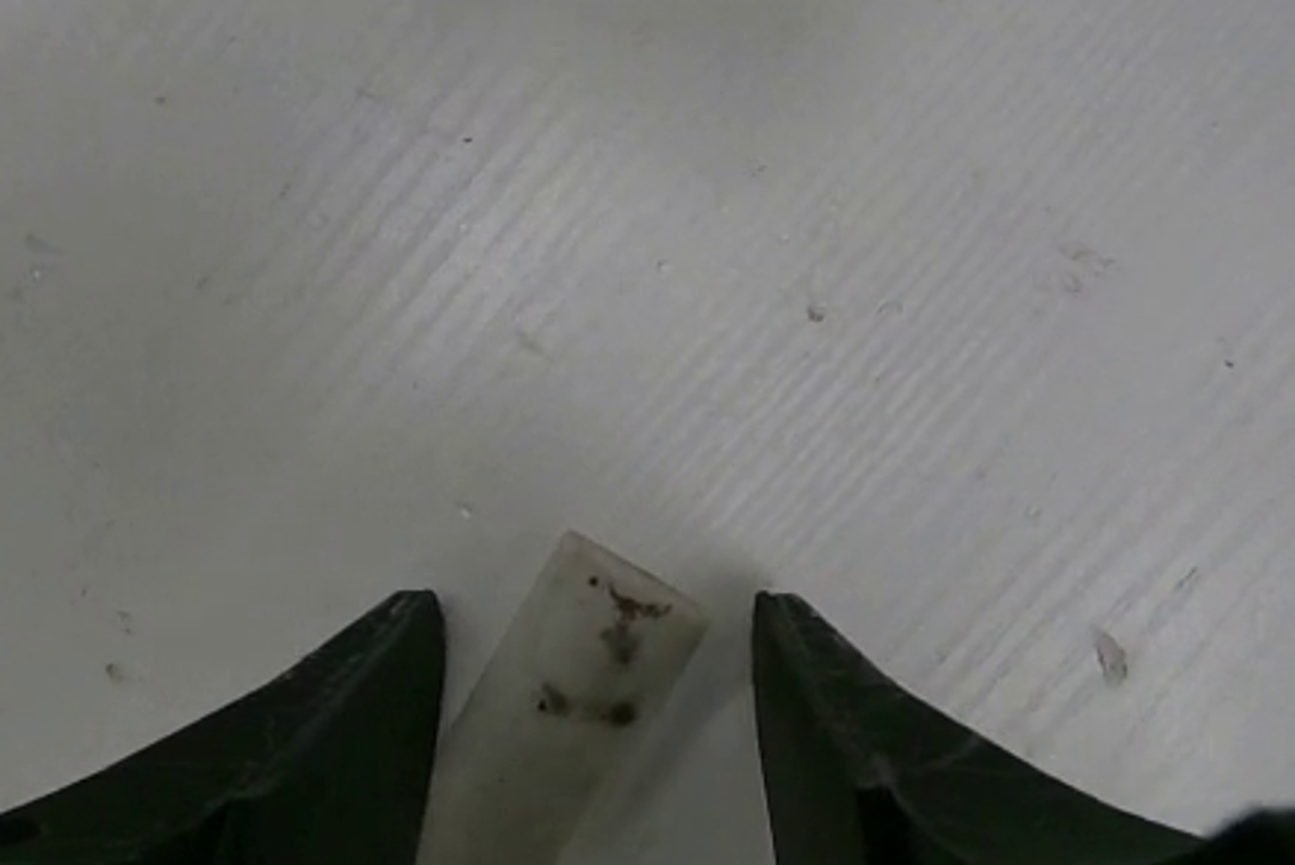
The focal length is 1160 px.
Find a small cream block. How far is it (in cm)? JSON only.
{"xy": [597, 650], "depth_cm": 14.3}
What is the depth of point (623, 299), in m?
0.15
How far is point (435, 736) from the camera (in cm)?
14.7
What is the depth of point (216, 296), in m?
0.15
